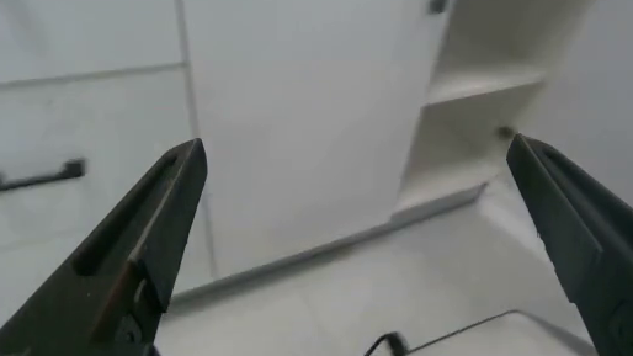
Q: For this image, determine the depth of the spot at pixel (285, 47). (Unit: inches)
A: 19.5
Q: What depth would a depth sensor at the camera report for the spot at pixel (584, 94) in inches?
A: 31.3
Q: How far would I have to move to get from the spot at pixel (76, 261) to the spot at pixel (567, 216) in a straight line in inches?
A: 4.3
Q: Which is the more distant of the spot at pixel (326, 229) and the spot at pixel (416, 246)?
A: spot at pixel (416, 246)
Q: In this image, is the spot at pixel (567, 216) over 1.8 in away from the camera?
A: yes
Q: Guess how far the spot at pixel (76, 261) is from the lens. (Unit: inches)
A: 3.2
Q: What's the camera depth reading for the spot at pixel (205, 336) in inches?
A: 28.3
